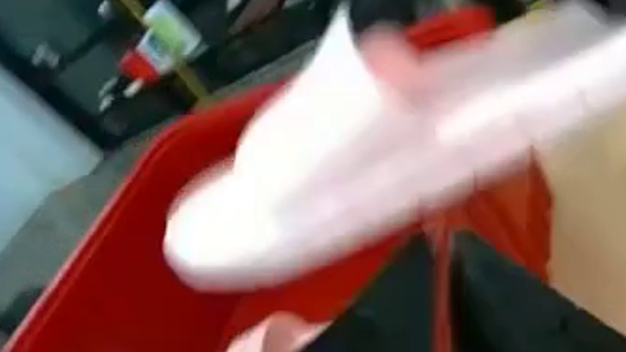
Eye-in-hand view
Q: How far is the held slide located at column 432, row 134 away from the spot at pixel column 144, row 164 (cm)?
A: 55.3
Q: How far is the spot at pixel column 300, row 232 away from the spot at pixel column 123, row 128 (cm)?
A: 488.7
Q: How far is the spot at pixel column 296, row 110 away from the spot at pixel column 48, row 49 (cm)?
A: 456.0
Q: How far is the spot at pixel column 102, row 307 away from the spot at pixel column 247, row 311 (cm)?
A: 18.5
